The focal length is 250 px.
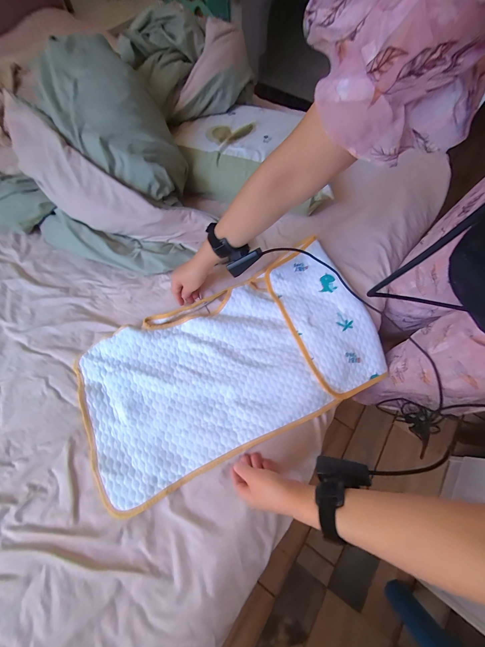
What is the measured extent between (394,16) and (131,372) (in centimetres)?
57.8

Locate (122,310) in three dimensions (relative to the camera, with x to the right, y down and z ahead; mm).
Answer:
(-288, -30, 595)

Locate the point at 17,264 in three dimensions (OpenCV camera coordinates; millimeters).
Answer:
(-596, -156, 657)

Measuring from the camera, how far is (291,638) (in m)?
0.756

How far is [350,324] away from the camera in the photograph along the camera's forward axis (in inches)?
21.87

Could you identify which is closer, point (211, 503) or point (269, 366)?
point (211, 503)

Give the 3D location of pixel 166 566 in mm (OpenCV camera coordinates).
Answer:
(-120, 384, 393)

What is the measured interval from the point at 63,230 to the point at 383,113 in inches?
27.79

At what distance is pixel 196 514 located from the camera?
1.377 ft

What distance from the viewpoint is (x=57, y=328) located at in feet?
1.871

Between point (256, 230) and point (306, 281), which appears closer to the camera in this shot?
point (256, 230)

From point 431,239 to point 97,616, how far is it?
844mm

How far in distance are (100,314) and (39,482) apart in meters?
0.341

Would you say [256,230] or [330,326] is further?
[330,326]

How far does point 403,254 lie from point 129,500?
82.0cm

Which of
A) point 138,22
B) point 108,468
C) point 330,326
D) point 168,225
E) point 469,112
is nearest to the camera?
point 469,112

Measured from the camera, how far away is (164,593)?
1.240ft

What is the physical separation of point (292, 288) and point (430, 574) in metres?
0.492

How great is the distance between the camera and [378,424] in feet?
3.297

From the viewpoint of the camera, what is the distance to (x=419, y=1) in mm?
161

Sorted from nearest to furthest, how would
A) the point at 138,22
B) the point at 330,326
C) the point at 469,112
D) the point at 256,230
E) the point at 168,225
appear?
the point at 469,112 < the point at 256,230 < the point at 330,326 < the point at 168,225 < the point at 138,22

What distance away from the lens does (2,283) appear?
62.4 centimetres

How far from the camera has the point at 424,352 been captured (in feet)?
1.658
